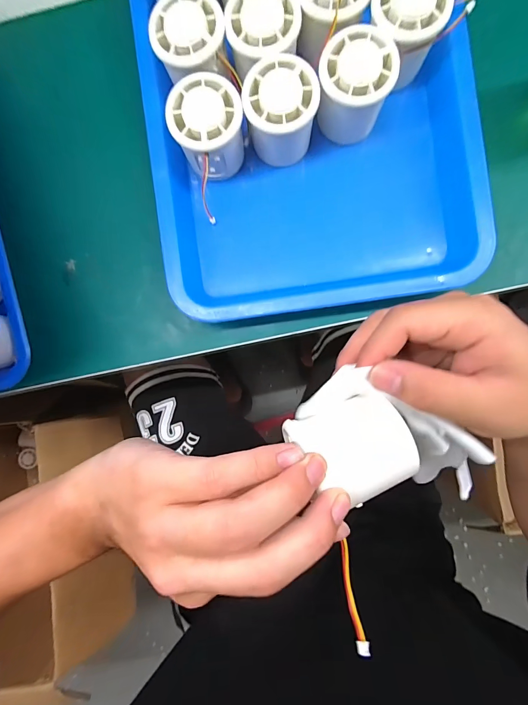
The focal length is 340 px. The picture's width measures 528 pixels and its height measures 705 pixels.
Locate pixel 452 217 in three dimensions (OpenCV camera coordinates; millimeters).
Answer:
(157, -113, 284)

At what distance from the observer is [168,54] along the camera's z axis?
25.7cm

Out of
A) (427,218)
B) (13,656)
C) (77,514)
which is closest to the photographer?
(77,514)

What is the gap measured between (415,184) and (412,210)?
21 millimetres

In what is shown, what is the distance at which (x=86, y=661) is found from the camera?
2.224 feet

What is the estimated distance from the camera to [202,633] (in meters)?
0.28

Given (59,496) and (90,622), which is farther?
(90,622)

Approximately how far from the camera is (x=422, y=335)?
0.17 meters

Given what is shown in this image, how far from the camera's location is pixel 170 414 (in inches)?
20.20

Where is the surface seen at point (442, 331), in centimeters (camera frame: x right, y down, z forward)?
(9.0, -1.0, 17.1)

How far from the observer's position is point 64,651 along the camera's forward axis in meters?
0.64

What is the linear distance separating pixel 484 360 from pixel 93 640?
904mm

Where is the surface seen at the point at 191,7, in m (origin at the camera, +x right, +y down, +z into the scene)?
(-0.054, -0.258, 0.254)

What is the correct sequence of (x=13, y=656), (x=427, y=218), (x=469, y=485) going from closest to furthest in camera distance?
1. (x=469, y=485)
2. (x=427, y=218)
3. (x=13, y=656)

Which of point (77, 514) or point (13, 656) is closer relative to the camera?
point (77, 514)

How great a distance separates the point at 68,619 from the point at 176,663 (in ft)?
1.90

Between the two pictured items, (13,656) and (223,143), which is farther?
(13,656)

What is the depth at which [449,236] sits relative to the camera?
0.943 ft

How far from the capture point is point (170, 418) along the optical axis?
0.51 m

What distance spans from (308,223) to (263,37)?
0.460ft

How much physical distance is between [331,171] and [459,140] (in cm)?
10.4

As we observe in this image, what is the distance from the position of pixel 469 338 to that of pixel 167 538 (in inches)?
6.64

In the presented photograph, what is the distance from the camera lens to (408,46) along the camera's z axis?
0.25 m
